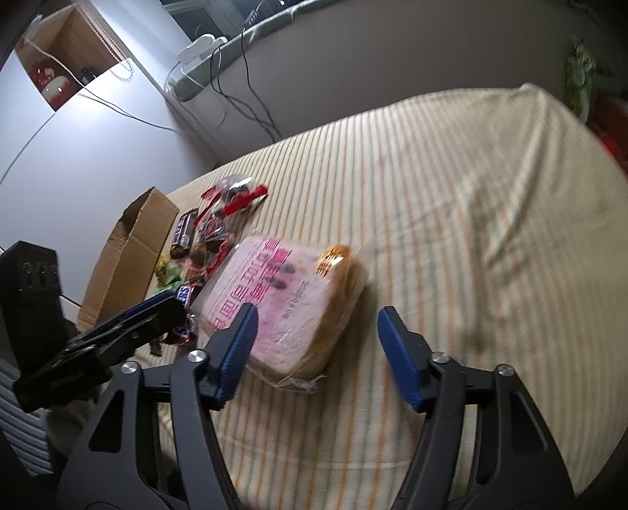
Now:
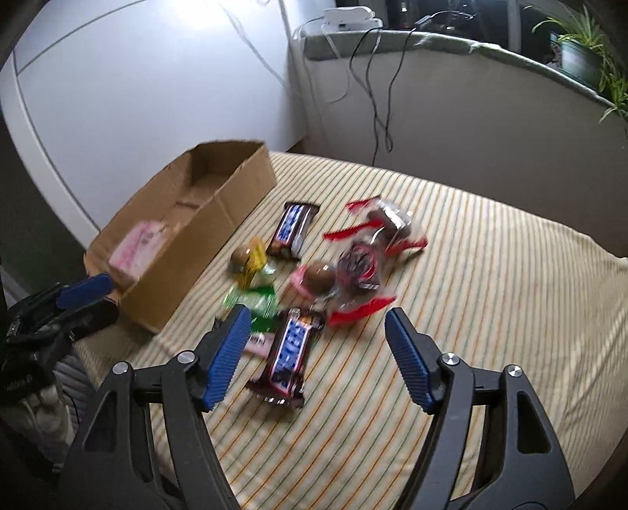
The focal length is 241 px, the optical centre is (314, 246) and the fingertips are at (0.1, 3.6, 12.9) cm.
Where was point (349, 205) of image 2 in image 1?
[203, 195]
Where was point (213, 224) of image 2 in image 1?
[138, 257]
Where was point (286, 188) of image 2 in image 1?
[185, 209]
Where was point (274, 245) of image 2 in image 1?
[172, 248]
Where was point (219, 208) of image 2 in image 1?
[138, 244]
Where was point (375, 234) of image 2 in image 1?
[216, 204]
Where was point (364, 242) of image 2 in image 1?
[210, 212]
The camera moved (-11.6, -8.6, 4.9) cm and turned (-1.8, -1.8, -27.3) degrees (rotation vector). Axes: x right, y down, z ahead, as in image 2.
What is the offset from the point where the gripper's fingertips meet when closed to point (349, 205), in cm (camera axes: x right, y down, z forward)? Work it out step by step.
Same point in image 1: (203, 195)
Lens distortion: too large to triangulate
Depth by eye: about 22.1 cm
Right of the camera = (x - centre x) * depth / focal length = (349 - 314) * 22.1 / 241 = 3.2 cm
Down from the camera = (y - centre y) * depth / focal length = (205 - 246) * 22.1 / 241 = -3.8 cm
From the fingertips = (right, down, depth) - fingertips = (3.2, -3.8, 22.1) - (0.1, 3.6, 12.9) = (3.1, -7.4, 9.2) cm
Between the fingers? no
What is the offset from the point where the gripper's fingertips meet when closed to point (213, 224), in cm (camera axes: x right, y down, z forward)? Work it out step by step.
Same point in image 1: (138, 257)
Lens distortion: too large to triangulate
Depth by eye: about 23.5 cm
Right of the camera: about -10.5 cm
Down from the camera: about -2.3 cm
From the fingertips = (right, down, depth) - fingertips = (-10.5, -2.3, 23.5) - (0.1, 3.6, 12.9) = (-10.6, -5.9, 10.6) cm
Between the fingers? no
